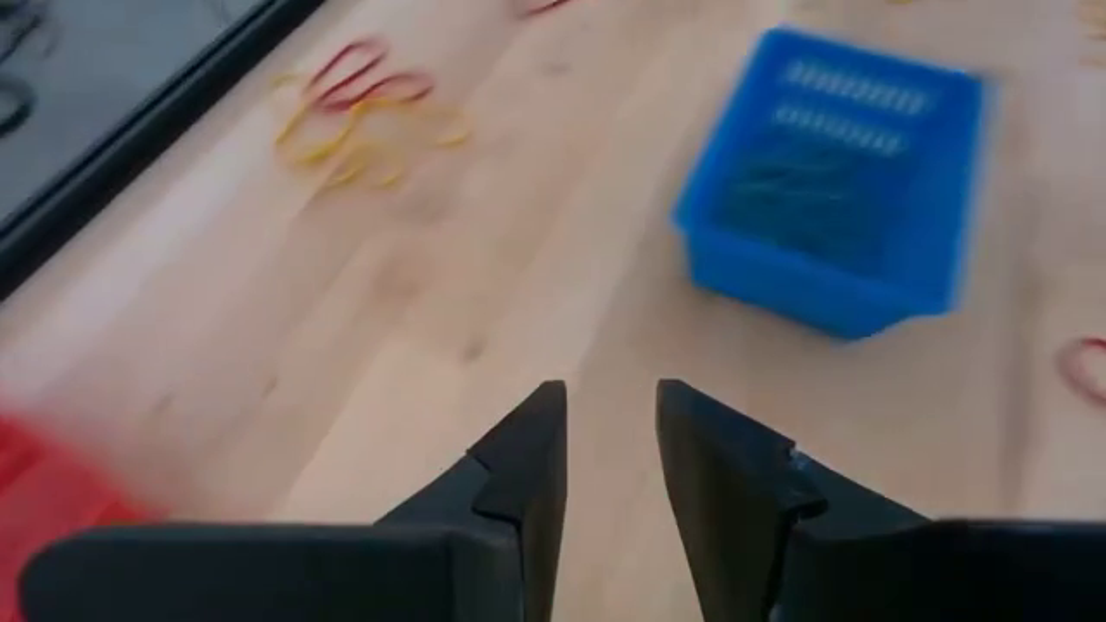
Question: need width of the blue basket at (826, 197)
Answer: Just about 11.4cm.

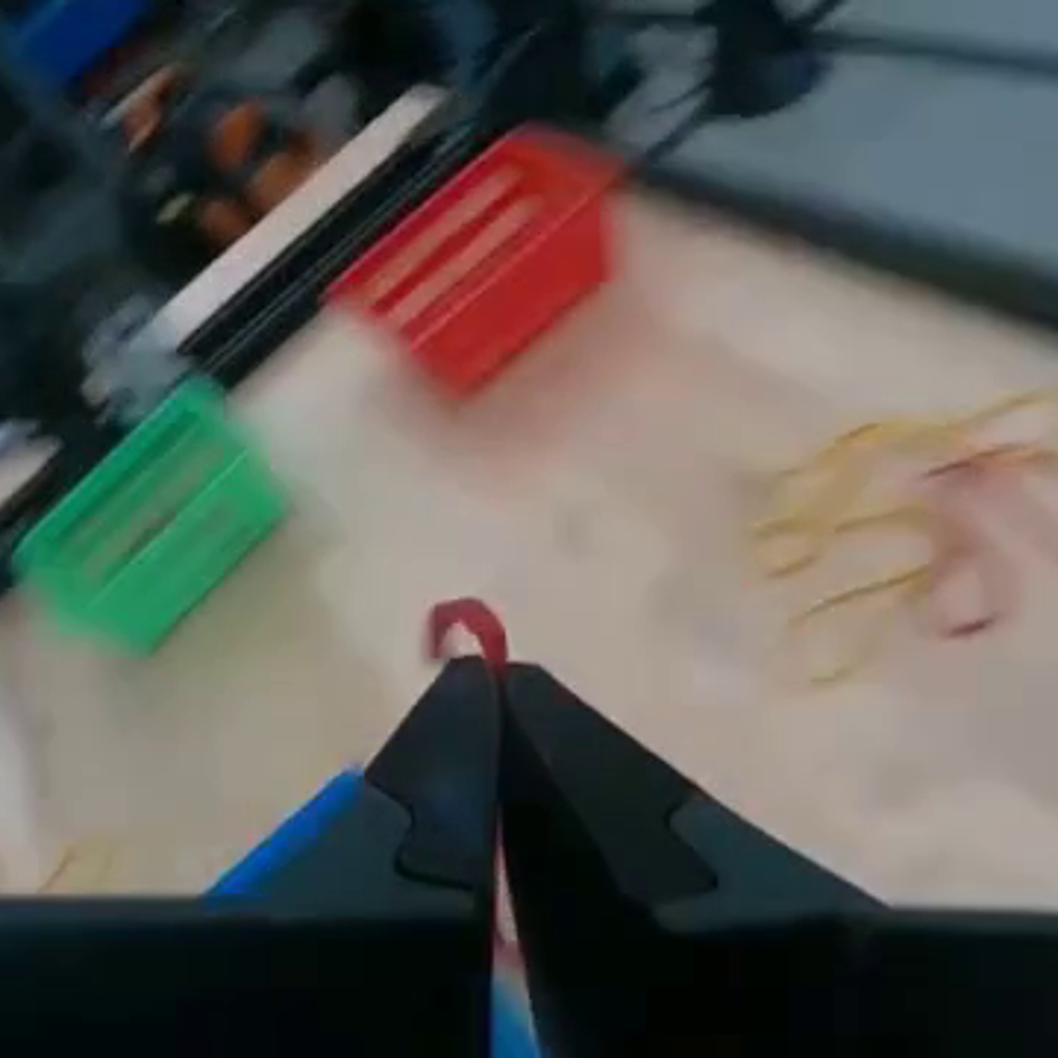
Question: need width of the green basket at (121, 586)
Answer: Just about 16.8cm.

